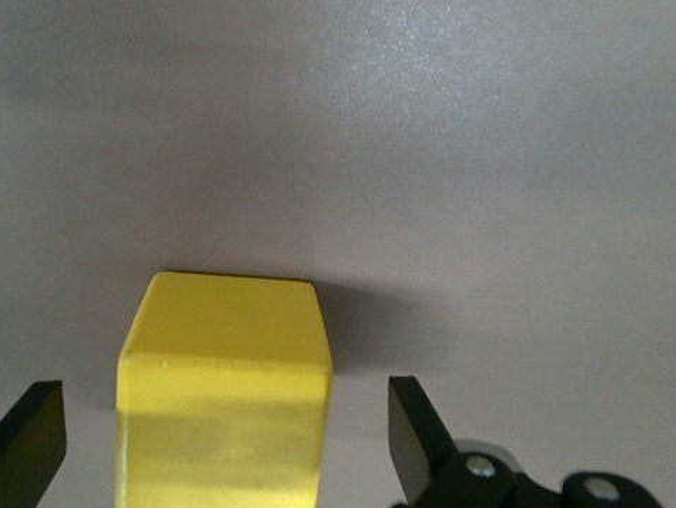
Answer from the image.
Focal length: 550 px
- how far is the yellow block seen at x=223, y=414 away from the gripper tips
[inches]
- The distance from the fingertips to the yellow block seen at x=223, y=414 is 1.5 in.
